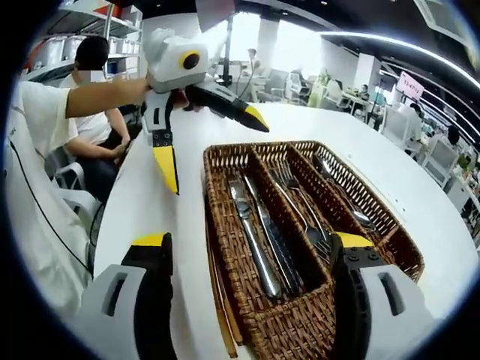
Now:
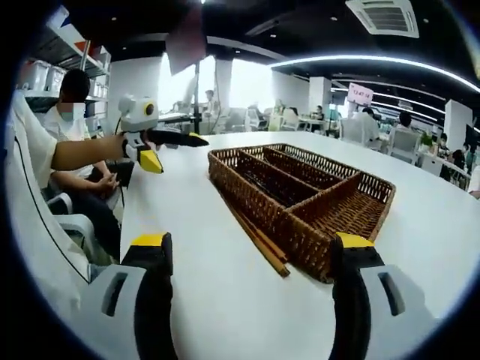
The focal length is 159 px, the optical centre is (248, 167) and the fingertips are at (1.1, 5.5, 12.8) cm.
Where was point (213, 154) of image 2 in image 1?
[212, 151]
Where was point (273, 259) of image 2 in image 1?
[226, 339]
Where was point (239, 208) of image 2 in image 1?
[213, 246]
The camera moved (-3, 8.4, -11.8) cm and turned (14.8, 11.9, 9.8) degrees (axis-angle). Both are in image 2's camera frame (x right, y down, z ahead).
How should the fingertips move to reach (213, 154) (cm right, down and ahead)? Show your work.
Match in image 1: (212, 151)
Lens distortion: small
Without the rotation = (212, 151) rotated by (-14.8, -11.9, -9.8) degrees = (175, 203)
Disparity in y = 203 − 154 = 49 px
Pixels from centre = 203 − 167 = 36 px
Depth = (focal length × move down − pixels from centre × move ahead) ÷ disparity = (159 × 8.4 − 36 × (-11.8)) ÷ 49 = (1335.6 − (-424.8)) ÷ 49 = 1760.4 ÷ 49 = 35.9 cm
Right of the camera = (x − centre x) × depth ÷ focal length = (213 − 248) × 35.9 ÷ 159 = -7.9 cm
Down from the camera = (y − centre y) × depth ÷ focal length = (154 − 167) × 35.9 ÷ 159 = -2.9 cm
From the fingertips = (right, down, depth) − fingertips = (-7.9, -2.9, 35.9) − (1.1, 5.5, 12.8) = (-9.0, -8.4, 23.1) cm
Is that point where the fingertips would close? no
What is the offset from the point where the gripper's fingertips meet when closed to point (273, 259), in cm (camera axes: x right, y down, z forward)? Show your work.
Match in image 1: (226, 339)
Lens distortion: too large to triangulate
Depth ≈ 15.2 cm
Right of the camera ≈ 2.7 cm
Down from the camera ≈ 10.1 cm
From the fingertips = (right, down, depth) − fingertips = (2.7, 10.1, 15.2) − (1.1, 5.5, 12.8) = (1.6, 4.6, 2.4) cm
Is that point where the fingertips would close? no
